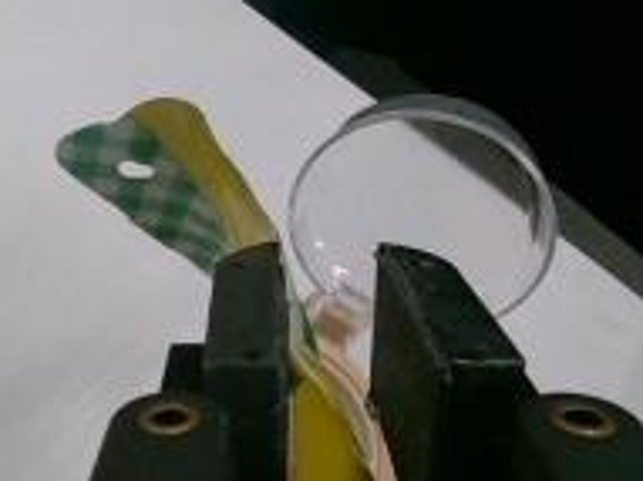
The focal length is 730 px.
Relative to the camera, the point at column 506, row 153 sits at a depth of 20.7 centimeters.
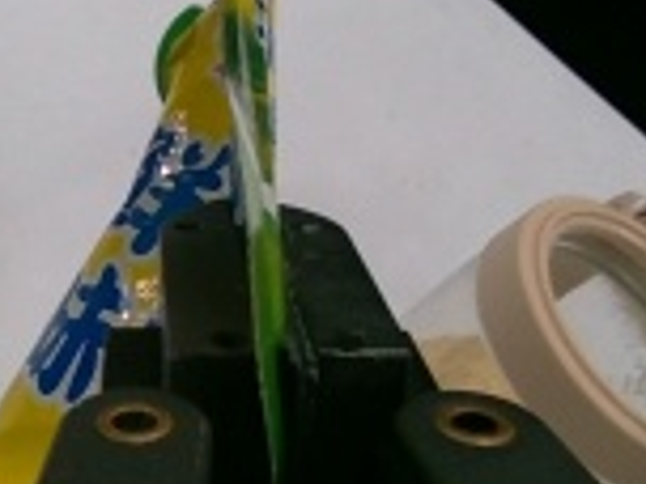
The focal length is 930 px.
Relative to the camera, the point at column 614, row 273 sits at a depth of 27.7 centimeters.
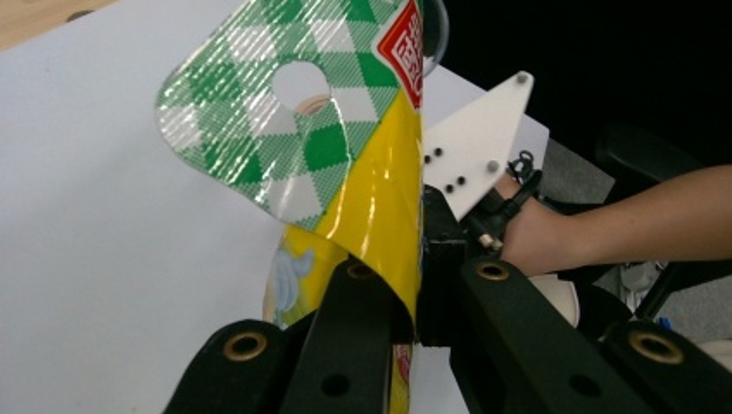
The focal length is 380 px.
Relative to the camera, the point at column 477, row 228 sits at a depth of 20.2 centimeters.
